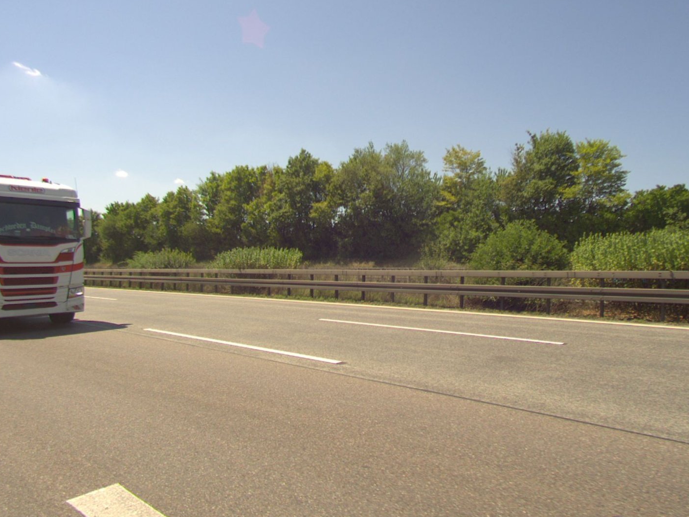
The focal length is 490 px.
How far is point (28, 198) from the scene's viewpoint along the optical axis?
13174 mm

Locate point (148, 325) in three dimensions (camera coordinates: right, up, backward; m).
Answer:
(-4.74, -1.57, -11.92)

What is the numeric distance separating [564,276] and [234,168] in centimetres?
5615

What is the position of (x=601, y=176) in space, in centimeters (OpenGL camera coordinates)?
(1826, 563, -3427)

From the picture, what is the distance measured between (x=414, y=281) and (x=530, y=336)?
7.63 metres

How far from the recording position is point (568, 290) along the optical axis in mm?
12379

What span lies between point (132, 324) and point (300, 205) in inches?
1768

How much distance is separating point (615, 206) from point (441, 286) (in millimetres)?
24997

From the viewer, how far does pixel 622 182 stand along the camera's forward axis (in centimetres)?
3486

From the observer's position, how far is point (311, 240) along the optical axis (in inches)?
2074

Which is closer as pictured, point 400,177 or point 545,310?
point 545,310

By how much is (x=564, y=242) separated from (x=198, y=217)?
2363 inches

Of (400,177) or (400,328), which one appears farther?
(400,177)

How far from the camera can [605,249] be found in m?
13.1

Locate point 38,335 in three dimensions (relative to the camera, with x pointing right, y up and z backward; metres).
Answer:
(-6.58, -1.60, -10.62)

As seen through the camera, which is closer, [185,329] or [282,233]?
[185,329]

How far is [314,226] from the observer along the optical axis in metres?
60.2

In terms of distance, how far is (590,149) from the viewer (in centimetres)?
3575

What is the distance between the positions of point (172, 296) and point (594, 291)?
18.1 meters

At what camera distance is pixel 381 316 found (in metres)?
13.1

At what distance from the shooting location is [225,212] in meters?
63.4

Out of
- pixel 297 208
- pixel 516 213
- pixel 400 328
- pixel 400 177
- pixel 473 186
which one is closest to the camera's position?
pixel 400 328

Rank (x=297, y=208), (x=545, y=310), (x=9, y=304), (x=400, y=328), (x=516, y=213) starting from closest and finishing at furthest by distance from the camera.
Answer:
1. (x=400, y=328)
2. (x=9, y=304)
3. (x=545, y=310)
4. (x=516, y=213)
5. (x=297, y=208)
